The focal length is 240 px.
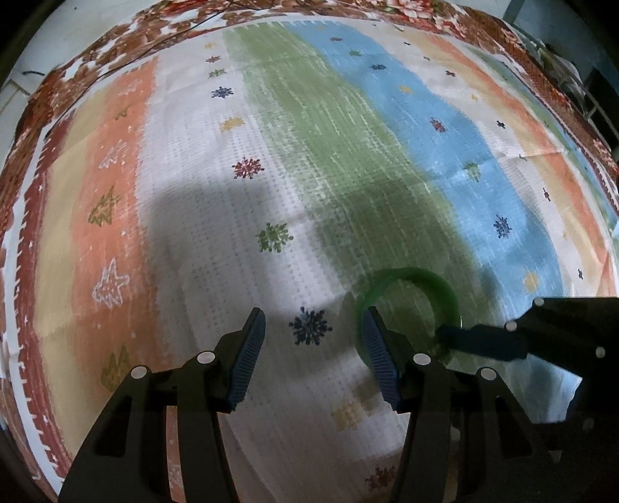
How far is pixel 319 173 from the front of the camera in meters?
0.17

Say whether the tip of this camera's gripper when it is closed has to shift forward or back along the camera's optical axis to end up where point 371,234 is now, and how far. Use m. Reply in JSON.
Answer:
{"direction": "forward", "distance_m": 0.022}

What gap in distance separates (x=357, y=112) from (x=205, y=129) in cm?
14.0

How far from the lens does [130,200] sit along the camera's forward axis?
146 mm

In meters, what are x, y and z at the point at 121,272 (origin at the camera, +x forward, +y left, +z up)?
(0.129, 0.138, -0.012)

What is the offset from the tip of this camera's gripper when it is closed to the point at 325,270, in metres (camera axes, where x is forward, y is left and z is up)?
(0.012, -0.007, 0.026)

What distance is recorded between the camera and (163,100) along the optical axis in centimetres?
18.6

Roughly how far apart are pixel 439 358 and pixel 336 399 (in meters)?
0.07

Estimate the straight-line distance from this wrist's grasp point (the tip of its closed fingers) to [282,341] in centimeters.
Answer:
2.2

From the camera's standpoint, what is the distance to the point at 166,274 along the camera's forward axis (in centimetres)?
13.3

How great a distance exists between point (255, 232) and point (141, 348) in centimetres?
11.0

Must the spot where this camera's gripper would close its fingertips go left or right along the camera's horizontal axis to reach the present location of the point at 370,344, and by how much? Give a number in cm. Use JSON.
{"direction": "right", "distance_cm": 2.7}

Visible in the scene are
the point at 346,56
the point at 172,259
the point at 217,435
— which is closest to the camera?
the point at 217,435

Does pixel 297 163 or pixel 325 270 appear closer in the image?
pixel 325 270

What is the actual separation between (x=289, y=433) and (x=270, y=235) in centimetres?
12.1

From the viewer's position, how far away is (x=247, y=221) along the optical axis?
148mm

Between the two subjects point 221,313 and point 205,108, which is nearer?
point 221,313

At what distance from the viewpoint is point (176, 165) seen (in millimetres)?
159

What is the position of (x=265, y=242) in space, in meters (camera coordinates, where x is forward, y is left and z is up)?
(0.145, 0.030, 0.008)

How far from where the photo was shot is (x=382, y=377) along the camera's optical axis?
0.272 feet

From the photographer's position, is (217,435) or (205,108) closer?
(217,435)

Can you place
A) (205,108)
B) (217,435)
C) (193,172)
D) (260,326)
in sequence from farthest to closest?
1. (205,108)
2. (193,172)
3. (260,326)
4. (217,435)

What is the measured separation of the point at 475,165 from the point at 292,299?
21.2 cm

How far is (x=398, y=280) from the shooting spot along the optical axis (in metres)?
0.14

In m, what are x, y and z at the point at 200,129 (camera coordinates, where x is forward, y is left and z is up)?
(0.173, 0.100, 0.113)

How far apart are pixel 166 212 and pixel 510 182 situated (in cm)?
32.5

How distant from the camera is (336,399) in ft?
0.39
